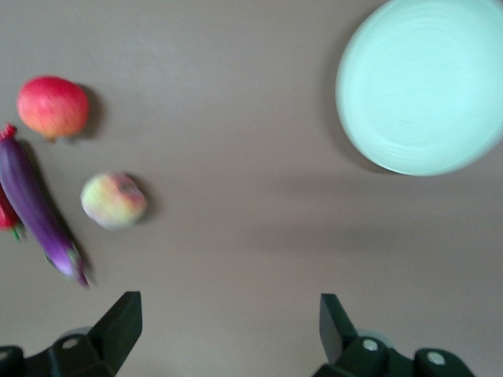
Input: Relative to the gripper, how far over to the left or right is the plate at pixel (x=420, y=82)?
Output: right: 233 millimetres
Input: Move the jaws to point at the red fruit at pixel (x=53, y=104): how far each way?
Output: left: 235 millimetres; up: 140 millimetres
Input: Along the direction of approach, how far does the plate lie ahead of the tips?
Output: 254 millimetres
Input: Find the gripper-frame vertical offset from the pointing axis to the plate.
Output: up: 174 millimetres
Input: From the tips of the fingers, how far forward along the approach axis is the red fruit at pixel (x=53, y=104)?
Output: 228 millimetres
